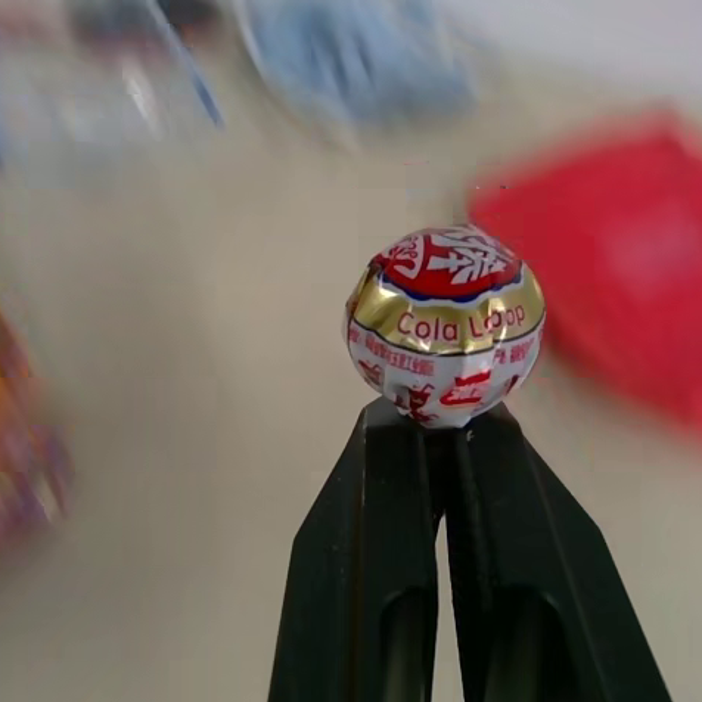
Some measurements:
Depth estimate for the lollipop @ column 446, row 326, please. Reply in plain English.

Roughly 7.0 cm from the viewpoint.

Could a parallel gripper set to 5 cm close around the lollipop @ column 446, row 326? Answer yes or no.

yes

